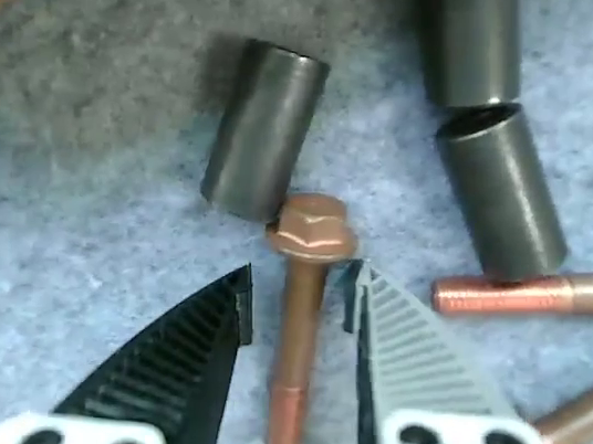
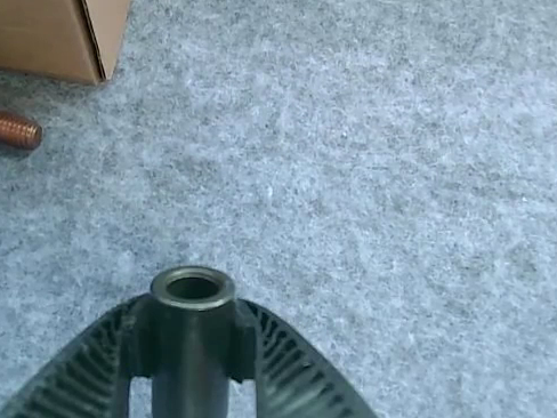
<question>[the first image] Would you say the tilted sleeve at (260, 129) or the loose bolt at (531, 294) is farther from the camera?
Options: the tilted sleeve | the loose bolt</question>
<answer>the loose bolt</answer>
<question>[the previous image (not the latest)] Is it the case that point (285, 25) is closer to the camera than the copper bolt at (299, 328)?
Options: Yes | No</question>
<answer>Yes</answer>
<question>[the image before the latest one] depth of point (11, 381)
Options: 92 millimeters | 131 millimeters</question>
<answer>131 millimeters</answer>
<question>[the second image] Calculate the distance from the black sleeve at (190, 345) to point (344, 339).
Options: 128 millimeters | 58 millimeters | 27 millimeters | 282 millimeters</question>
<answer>58 millimeters</answer>
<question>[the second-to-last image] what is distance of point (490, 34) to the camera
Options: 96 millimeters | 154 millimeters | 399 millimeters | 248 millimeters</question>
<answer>96 millimeters</answer>
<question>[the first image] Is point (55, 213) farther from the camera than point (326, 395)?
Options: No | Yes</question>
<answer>No</answer>
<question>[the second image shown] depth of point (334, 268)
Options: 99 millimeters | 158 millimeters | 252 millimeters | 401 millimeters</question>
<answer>158 millimeters</answer>
